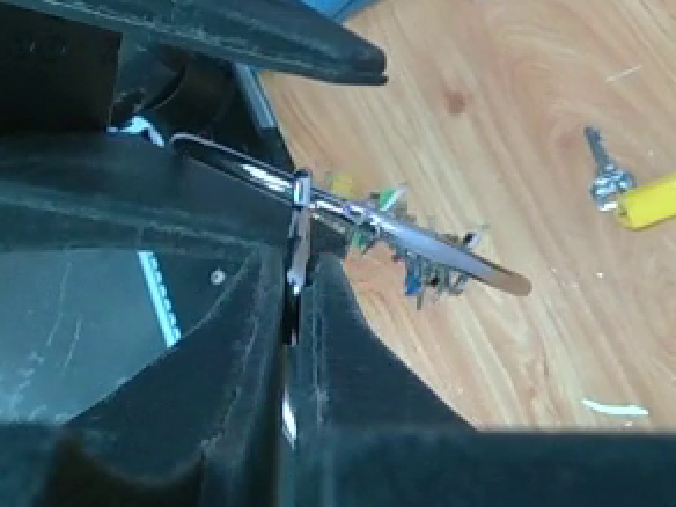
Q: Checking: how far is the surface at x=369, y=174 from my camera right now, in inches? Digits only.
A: 23.1
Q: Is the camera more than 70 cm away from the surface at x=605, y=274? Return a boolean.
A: false
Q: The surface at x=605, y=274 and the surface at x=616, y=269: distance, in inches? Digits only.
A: 0.3
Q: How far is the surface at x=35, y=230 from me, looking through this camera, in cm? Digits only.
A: 15.9
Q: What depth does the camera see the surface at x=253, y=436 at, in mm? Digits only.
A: 78
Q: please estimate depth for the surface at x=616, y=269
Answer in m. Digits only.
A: 0.510
